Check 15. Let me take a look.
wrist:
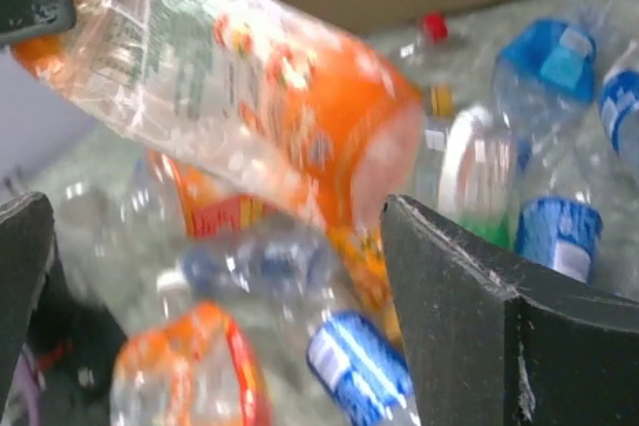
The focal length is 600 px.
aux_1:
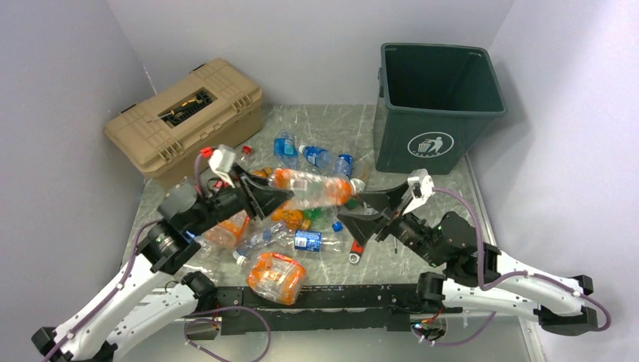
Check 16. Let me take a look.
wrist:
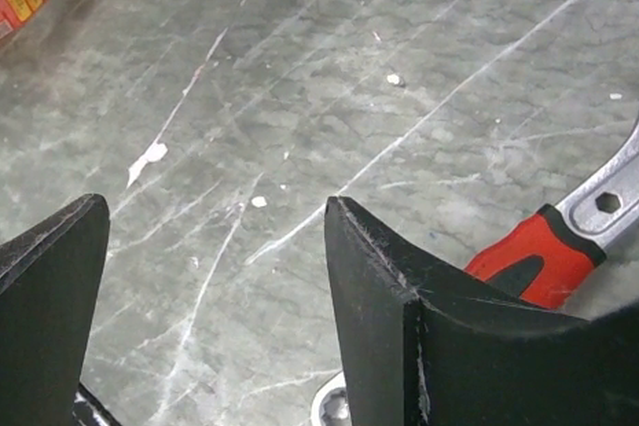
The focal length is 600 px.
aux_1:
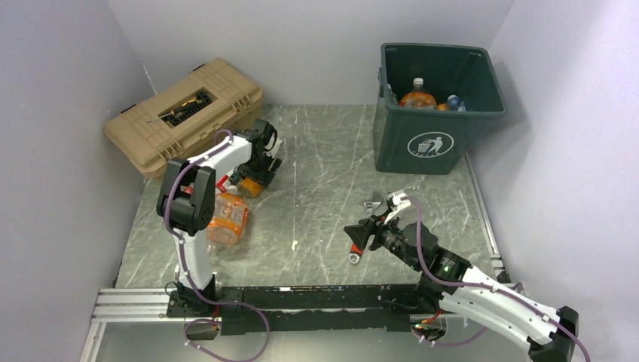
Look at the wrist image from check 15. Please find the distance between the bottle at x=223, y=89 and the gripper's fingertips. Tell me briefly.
Something like 6.1 cm.

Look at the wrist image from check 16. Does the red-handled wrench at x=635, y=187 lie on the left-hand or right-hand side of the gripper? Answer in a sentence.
For the red-handled wrench at x=635, y=187, it's right.

